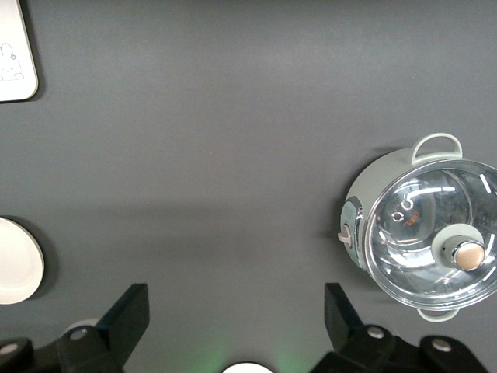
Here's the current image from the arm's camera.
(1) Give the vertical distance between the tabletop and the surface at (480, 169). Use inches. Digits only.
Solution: 4.5
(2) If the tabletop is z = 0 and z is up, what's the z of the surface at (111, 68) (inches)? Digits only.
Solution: 0.0
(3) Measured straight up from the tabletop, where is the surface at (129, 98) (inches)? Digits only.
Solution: 0.0
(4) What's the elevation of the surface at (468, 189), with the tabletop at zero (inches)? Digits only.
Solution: 3.4
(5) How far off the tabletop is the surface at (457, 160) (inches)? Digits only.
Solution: 5.1
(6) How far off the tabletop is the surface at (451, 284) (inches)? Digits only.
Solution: 4.6
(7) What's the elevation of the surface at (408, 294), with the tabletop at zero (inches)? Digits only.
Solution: 5.4
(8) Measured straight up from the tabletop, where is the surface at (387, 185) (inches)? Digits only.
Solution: 5.1
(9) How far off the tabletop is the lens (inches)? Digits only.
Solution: 22.1
